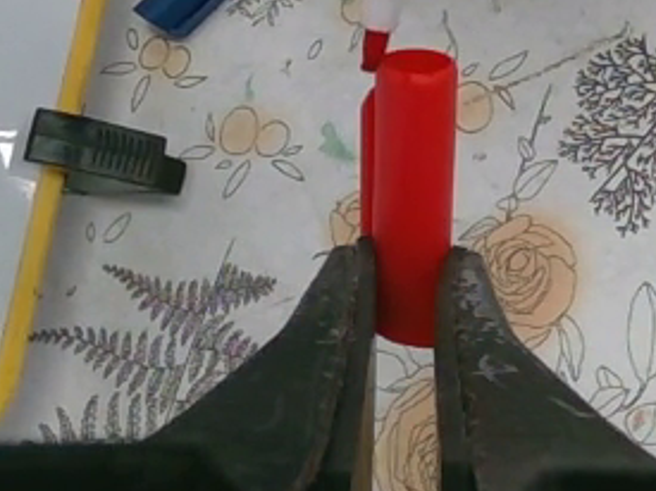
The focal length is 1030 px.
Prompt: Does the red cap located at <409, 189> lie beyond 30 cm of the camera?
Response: no

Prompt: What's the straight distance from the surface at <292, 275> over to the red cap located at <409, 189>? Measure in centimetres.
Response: about 12 cm

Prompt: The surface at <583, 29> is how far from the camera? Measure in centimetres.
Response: about 23 cm

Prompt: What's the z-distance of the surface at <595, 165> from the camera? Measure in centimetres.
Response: about 22 cm

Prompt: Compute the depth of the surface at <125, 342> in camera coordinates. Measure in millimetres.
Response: about 265 mm

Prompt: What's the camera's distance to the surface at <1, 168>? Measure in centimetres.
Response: about 25 cm

